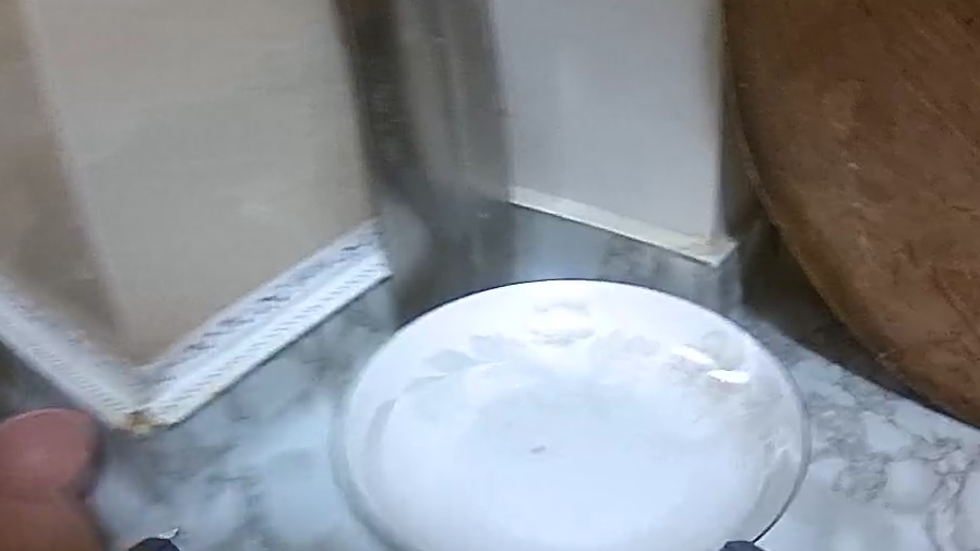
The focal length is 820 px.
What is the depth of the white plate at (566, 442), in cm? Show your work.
True span ≈ 20.4 cm
Opposite edges: (335, 442), (811, 442)
Apparent span = 811 - 335 = 476 px
Depth = focal length × true span / apparent span = 820 × 20.4 / 476 = 35.1 cm
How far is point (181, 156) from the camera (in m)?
0.311
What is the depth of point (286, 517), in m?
0.355
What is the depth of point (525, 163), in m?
0.451
